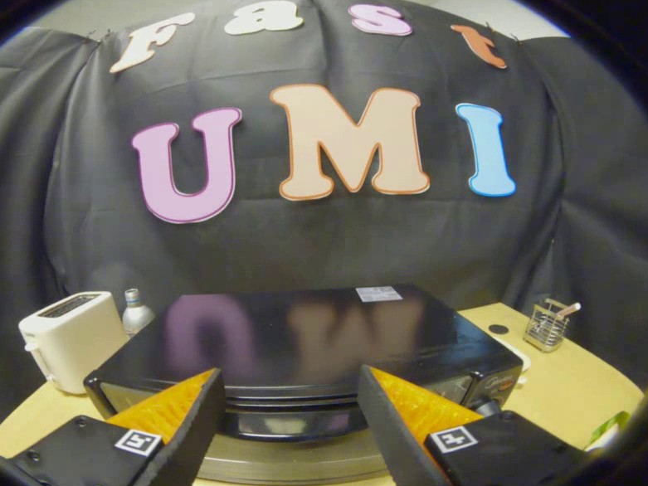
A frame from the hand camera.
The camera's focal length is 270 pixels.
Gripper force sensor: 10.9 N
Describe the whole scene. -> A glossy black appliance sits on a pale yellow table, with a white toaster and a bottle to its left and a small wire holder to its right. Dark curtains hang behind the table, decorated with large colourful letters. Two gripper fingers with orange parts reach in from the bottom of the view.
Find which of the point at <350, 196> and the point at <441, 322> lies farther from the camera. -> point at <350, 196>
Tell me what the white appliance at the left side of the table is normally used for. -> It is normally used for toasting slices of bread.
What depth would a depth sensor at the camera report for the spot at <132, 293> in meters? Roughly is fine. -> 0.34
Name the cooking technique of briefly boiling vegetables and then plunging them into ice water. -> Blanching
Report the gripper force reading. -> 10.9 N
Which is closer to the camera if you compare the spot at <285, 424> and the glossy black box-shaped toaster oven at <300, 341>? -> spot at <285, 424>
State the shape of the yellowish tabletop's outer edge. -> Rounded, curved edge
Of the point at <523, 287> and the point at <274, 67>, which has the smaller depth? -> point at <274, 67>
